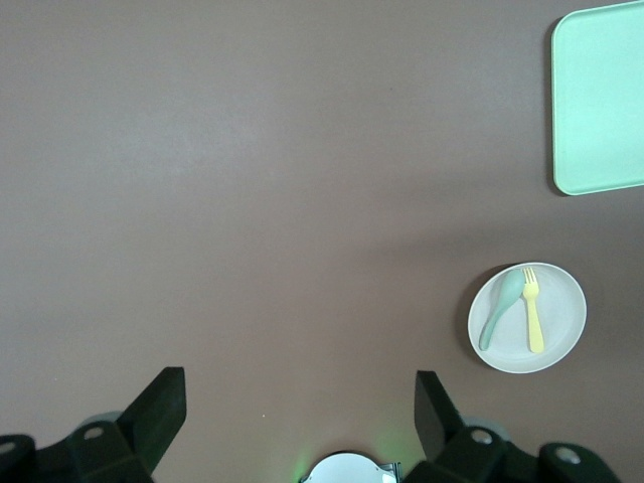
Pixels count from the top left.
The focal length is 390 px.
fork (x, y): column 532, row 322
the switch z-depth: No switch in view
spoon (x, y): column 497, row 318
